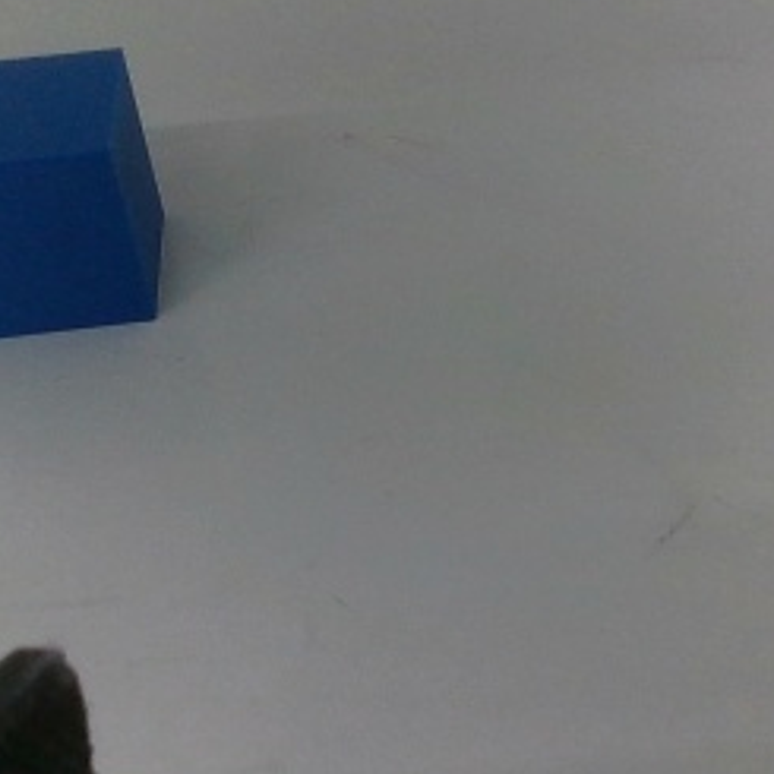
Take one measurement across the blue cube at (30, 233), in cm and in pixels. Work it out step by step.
Actual size ≈ 6.9 cm
Edge pixels: (11, 62), (42, 329)
Size in pixels = √((42 - 11)² + (329 - 62)²) = 269 px
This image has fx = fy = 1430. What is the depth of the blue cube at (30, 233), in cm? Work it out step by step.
Distance = focal length × actual size / size in pixels = 1430 × 6.9 / 269 = 36.7 cm
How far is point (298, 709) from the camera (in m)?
0.28
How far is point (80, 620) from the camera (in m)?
0.30
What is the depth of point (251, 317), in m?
0.37
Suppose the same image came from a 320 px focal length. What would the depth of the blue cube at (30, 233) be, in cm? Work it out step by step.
Distance = focal length × actual size / size in pixels = 320 × 6.9 / 269 = 8.2 cm
